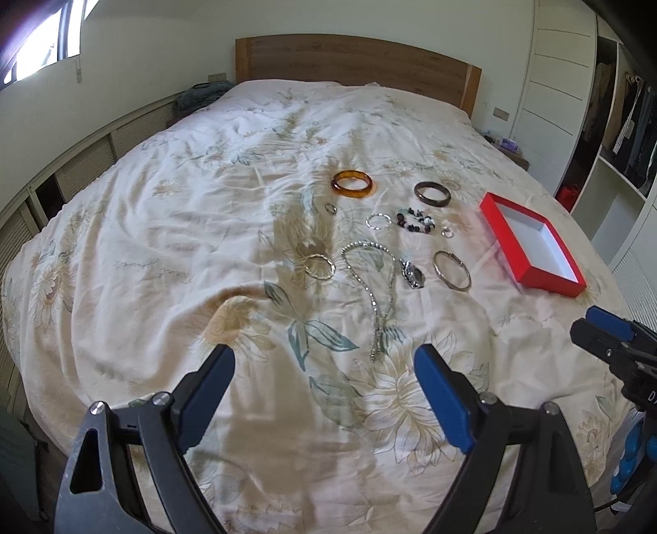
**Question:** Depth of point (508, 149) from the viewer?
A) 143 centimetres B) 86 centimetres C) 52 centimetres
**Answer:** A

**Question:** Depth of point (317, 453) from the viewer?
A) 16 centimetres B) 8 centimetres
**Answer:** A

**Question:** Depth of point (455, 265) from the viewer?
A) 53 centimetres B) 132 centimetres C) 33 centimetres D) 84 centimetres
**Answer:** C

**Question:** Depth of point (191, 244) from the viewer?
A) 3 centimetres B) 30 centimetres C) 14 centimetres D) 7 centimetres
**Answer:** B

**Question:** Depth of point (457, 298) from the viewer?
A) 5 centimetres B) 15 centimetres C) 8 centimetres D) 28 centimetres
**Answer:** D

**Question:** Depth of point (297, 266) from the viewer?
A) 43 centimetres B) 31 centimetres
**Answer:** B

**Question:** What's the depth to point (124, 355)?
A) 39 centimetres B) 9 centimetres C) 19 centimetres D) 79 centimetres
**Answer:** C

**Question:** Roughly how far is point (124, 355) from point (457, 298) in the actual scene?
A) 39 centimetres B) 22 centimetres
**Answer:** A

